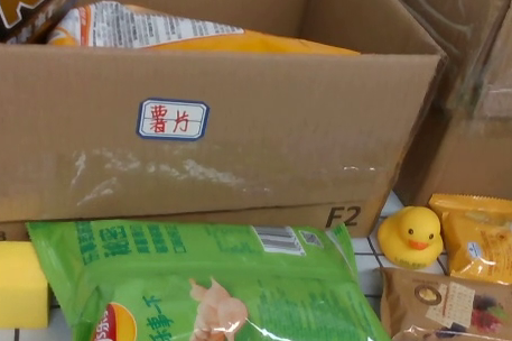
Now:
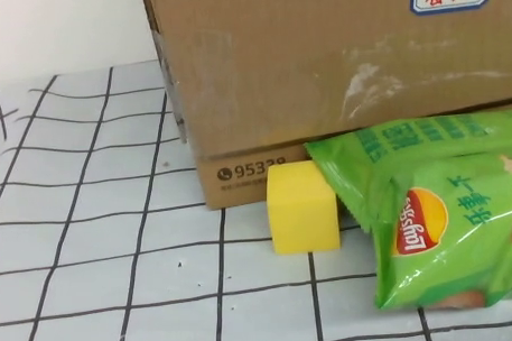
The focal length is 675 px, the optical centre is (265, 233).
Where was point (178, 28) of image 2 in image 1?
out of view
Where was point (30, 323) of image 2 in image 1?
out of view
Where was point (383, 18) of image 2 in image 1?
[111, 135]
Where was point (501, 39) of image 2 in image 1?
[212, 166]
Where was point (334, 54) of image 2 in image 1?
[63, 156]
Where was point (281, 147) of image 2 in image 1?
[2, 223]
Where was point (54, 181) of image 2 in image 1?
out of view
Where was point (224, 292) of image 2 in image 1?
out of view
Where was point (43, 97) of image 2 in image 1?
out of view
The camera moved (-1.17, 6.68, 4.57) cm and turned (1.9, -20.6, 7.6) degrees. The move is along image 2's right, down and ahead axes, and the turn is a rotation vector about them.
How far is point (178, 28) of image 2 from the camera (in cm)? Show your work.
In image 1: out of view, so can't triangulate
Depth by eye ≈ 32.4 cm
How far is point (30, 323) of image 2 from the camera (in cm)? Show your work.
In image 1: out of view, so can't triangulate
Depth by eye ≈ 35.8 cm
